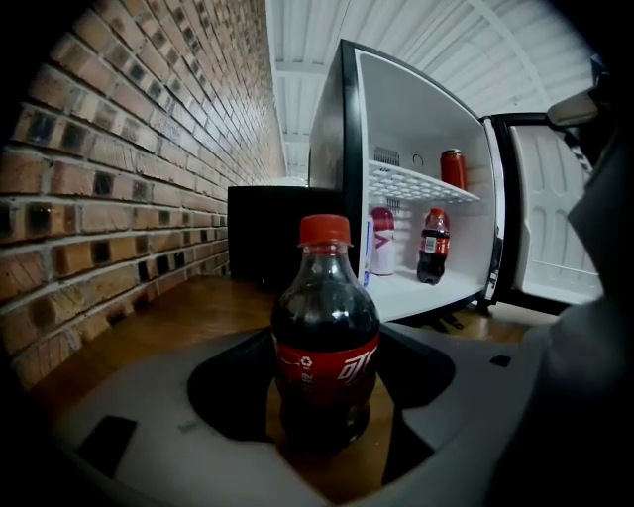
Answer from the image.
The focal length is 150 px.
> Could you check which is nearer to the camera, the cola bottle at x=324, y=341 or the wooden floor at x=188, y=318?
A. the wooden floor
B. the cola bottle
B
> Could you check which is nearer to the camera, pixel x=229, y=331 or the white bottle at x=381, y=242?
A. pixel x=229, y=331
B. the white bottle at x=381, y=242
A
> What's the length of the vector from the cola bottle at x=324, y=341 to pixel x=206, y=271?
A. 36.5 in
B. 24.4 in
B
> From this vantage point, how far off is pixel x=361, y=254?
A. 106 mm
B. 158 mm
B
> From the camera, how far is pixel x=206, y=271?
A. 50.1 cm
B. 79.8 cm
A
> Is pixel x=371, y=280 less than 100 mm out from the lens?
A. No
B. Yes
A
